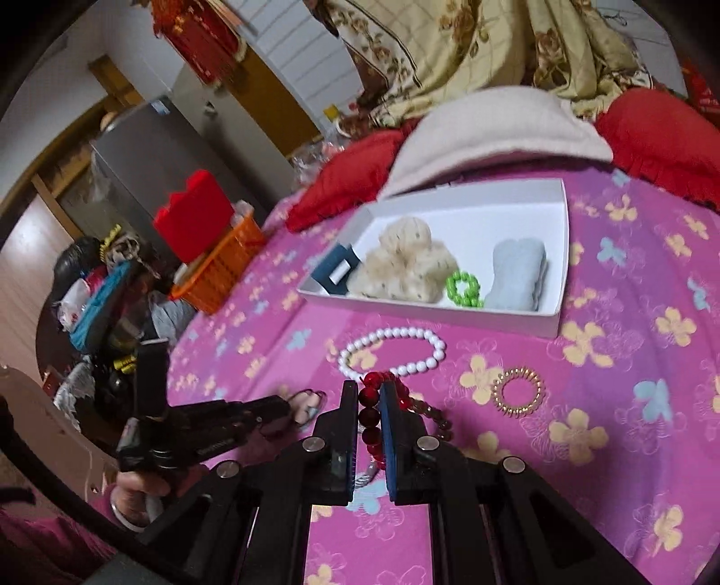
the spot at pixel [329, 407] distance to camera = 27 cm
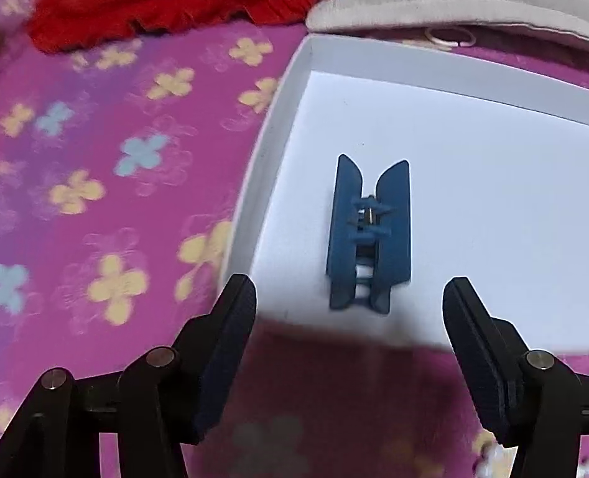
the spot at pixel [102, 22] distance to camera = 31 cm
